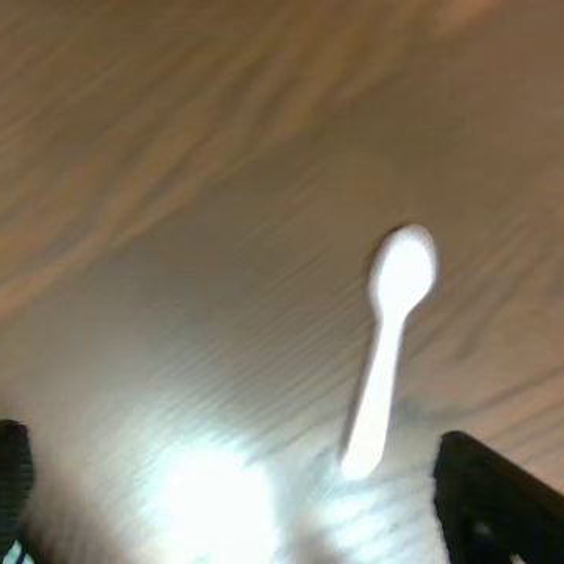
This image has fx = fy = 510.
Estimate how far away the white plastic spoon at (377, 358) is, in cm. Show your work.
True span ≈ 16.7 cm
Endpoints: (343, 474), (418, 225)
Apparent span = √((418 − 343)² + (474 − 225)²) = 260 px
Depth = focal length × true span ÷ apparent span = 510 × 16.7 ÷ 260 = 32.8 cm
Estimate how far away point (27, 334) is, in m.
0.308
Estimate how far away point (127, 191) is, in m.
0.299
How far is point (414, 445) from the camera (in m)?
0.331
